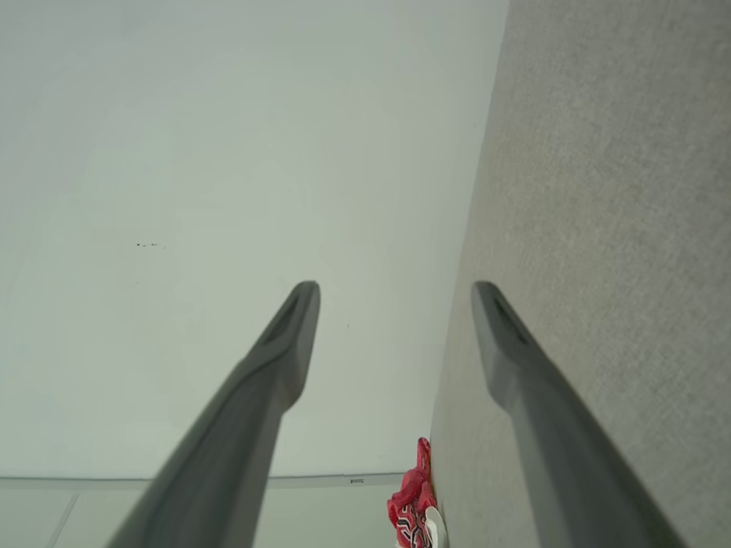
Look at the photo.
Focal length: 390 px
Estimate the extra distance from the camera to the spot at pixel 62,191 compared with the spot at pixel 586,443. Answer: 574 millimetres
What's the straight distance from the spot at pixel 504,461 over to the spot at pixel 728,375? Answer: 217 millimetres
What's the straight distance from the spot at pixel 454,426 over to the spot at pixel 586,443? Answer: 445 millimetres
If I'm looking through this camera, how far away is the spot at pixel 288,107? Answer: 557 millimetres
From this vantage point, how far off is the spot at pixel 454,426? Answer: 467 millimetres
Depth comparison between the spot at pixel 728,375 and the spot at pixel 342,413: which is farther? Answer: the spot at pixel 342,413
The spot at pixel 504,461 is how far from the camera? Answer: 299 millimetres
